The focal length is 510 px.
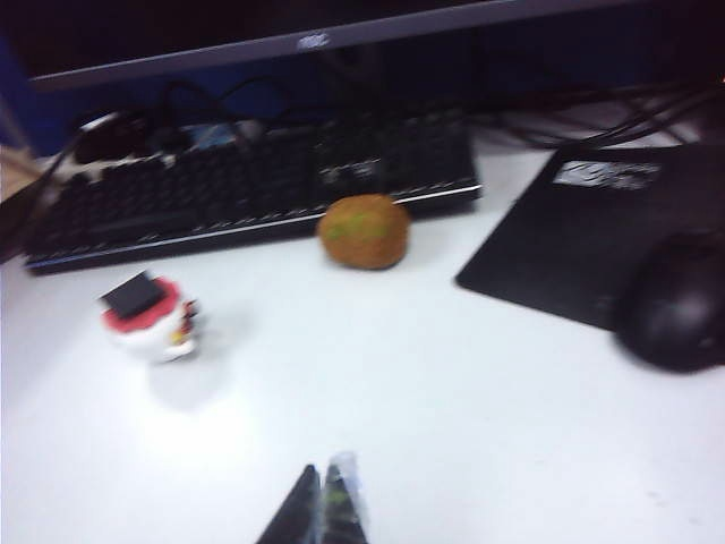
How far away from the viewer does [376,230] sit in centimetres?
37.6

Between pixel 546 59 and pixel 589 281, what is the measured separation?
297mm

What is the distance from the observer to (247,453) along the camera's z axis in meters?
0.297

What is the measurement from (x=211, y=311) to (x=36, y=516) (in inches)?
6.67

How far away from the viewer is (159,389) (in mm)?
350

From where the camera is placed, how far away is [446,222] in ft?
1.431

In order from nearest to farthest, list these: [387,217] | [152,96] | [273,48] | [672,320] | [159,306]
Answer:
[672,320] < [159,306] < [387,217] < [273,48] < [152,96]

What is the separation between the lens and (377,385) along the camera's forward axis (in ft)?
1.037

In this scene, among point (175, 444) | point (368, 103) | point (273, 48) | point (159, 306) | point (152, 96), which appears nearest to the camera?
point (175, 444)

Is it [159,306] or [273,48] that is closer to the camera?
[159,306]

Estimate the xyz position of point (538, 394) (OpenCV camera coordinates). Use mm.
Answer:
(95, 70, 290)

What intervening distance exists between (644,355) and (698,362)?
1.03 inches

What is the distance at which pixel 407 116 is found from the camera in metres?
0.498

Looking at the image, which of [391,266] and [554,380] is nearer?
[554,380]

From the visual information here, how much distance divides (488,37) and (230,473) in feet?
1.556

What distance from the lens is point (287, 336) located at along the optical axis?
0.366 meters

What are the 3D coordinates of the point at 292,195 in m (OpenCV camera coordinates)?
(-0.066, -0.065, 0.445)

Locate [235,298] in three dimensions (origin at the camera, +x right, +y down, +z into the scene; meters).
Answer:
(-0.107, 0.023, 0.411)

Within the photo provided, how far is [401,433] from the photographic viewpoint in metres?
0.288

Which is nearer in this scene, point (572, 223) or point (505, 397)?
point (505, 397)

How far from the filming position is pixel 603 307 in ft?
1.073

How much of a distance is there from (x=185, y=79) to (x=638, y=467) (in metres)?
0.595

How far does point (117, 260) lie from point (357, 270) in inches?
9.17
